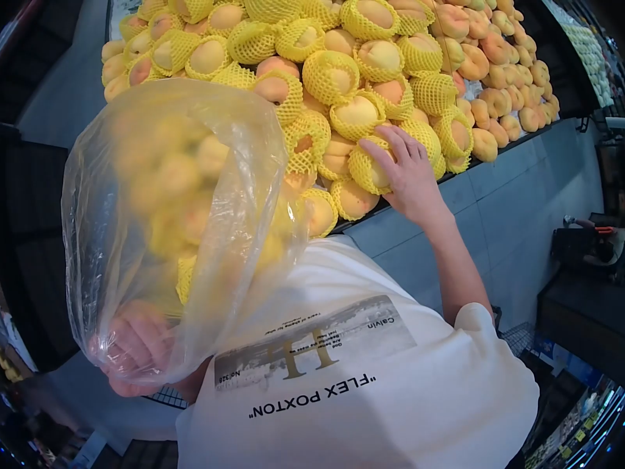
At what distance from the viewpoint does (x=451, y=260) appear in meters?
0.32

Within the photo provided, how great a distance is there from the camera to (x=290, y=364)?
0.618ft

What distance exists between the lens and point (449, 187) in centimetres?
141.6

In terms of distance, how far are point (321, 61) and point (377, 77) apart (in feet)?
0.34

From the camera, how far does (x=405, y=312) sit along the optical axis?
212 mm

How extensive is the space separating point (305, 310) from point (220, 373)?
0.12 metres

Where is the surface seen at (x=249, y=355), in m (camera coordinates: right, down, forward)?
(-0.062, 0.119, 0.211)

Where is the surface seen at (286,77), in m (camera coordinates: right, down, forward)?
(-0.034, -0.214, 0.277)

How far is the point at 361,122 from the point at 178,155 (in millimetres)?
330

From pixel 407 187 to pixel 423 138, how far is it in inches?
4.09

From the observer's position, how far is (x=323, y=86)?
0.30 m

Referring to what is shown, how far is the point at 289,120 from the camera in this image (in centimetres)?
31.8

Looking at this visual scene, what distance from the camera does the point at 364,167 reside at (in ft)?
1.15

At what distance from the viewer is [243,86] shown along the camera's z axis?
0.31 metres

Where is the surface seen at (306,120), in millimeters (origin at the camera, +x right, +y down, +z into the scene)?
(-8, -169, 329)

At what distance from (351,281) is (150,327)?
9.09 inches

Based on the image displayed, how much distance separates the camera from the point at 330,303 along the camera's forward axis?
0.822 ft
